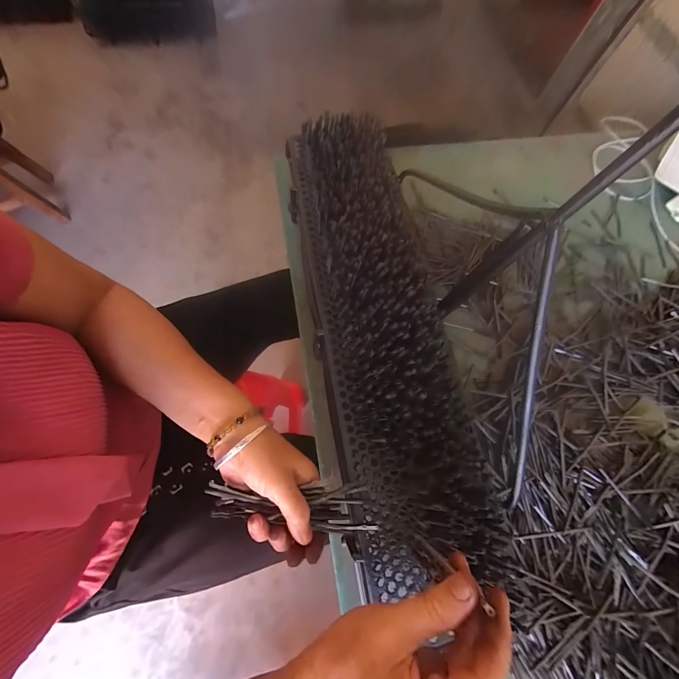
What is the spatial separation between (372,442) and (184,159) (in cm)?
154.2

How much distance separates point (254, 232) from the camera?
1175mm

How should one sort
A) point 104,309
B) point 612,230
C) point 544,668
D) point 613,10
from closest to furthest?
point 104,309 → point 544,668 → point 612,230 → point 613,10

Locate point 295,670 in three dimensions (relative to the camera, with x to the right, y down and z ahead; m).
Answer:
(-0.028, 0.209, 0.180)

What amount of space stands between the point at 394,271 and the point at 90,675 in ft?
3.969

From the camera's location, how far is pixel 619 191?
55.1 centimetres

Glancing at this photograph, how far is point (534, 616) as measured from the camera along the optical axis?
306 mm

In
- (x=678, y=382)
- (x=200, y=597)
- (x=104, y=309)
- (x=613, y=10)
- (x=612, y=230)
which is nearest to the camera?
(x=104, y=309)

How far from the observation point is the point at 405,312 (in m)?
0.306

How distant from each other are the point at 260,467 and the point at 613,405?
1.586 ft

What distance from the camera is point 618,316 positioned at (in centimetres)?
45.5

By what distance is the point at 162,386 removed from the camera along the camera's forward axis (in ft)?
0.886

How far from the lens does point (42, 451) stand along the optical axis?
0.651 ft

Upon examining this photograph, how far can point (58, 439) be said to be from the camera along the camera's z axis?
20.9cm

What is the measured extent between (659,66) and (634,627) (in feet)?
4.965

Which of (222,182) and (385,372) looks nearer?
(385,372)

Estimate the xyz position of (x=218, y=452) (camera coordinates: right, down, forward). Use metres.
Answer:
(-0.108, 0.101, 0.255)

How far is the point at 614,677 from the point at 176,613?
3.153ft

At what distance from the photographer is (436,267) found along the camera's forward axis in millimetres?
446

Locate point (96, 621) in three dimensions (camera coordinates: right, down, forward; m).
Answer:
(-0.677, 0.786, 0.795)

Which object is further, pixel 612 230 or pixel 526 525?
pixel 612 230

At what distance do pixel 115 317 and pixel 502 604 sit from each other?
1.212 ft
